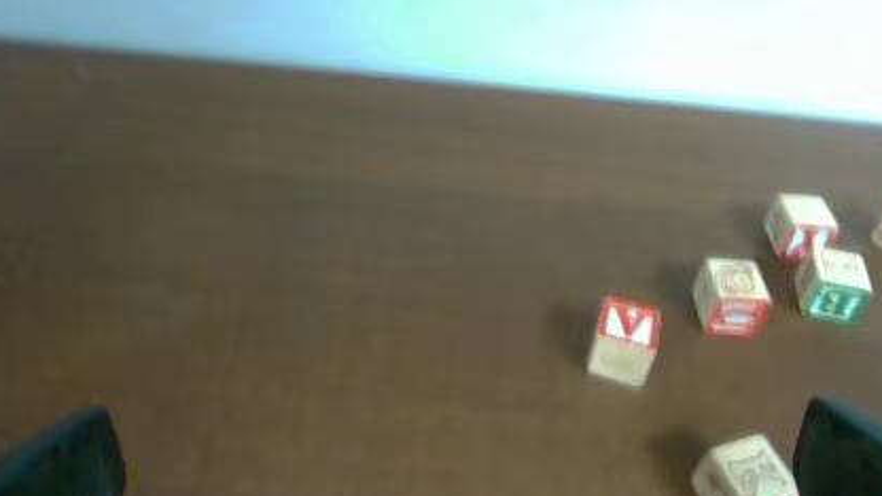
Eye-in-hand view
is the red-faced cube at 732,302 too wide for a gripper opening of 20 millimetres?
Yes

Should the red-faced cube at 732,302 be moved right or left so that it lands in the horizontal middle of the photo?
left

